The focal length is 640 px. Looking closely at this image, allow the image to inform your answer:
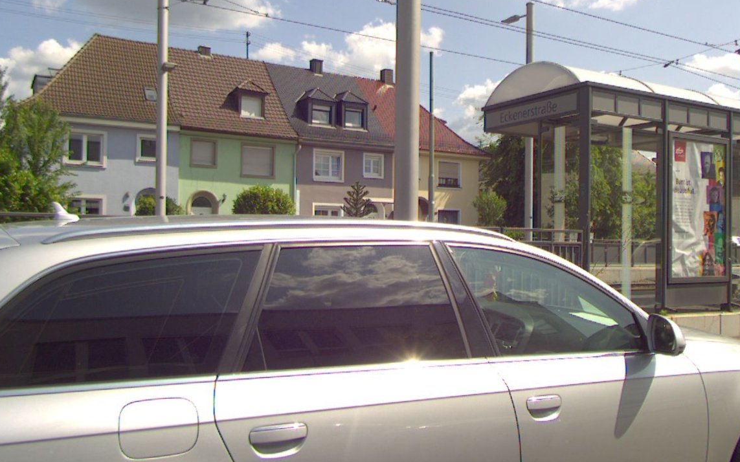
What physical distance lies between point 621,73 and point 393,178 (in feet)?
13.5

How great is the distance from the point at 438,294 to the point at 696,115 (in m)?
6.21

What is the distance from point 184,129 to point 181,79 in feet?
12.8

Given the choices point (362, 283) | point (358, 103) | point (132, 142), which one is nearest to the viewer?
point (362, 283)

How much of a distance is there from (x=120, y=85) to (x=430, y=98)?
15.7 m

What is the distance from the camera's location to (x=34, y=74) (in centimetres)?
3018

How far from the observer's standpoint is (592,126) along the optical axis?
8.98 m

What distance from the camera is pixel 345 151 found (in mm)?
35548

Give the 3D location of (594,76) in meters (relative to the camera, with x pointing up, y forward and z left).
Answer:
(1.82, 7.81, -2.74)

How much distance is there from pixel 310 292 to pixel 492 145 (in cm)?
3873

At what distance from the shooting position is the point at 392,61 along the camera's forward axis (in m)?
6.22

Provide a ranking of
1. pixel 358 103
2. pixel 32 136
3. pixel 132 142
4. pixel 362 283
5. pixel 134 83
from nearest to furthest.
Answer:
pixel 362 283, pixel 32 136, pixel 132 142, pixel 134 83, pixel 358 103

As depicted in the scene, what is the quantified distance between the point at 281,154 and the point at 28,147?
12.6 metres

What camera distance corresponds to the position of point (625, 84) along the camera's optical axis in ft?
25.9

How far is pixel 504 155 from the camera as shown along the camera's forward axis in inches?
1538

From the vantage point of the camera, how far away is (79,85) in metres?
29.5

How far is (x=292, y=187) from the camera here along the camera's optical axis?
33.8 meters

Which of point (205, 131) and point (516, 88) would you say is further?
point (205, 131)

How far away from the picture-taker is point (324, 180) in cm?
3481

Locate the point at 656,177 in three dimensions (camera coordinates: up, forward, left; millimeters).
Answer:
(642, 8072, -3595)

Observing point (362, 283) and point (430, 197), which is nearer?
point (362, 283)

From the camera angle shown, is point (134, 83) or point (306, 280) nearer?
point (306, 280)

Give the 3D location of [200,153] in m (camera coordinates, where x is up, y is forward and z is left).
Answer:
(3.68, 31.37, 8.40)
